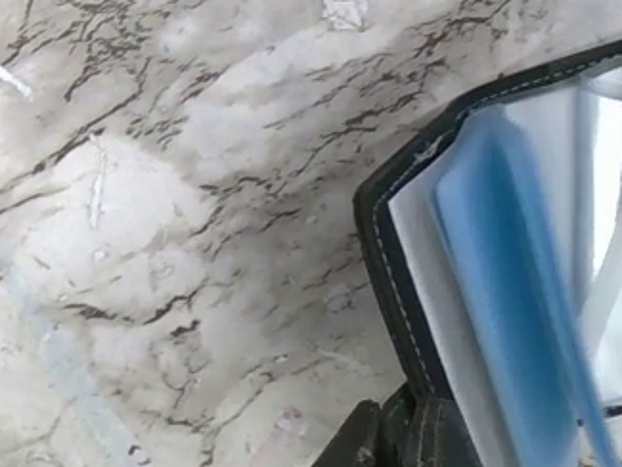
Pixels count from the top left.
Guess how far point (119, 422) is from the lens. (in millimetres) Its depth is about 198 millimetres.
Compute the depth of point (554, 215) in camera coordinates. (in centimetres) I'd estimate 18.0 centimetres.
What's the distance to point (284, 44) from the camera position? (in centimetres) It's 19.9 centimetres away.
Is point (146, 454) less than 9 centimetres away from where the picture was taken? no
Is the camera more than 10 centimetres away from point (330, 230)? yes
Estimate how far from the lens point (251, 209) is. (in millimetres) Maybe 201 millimetres.
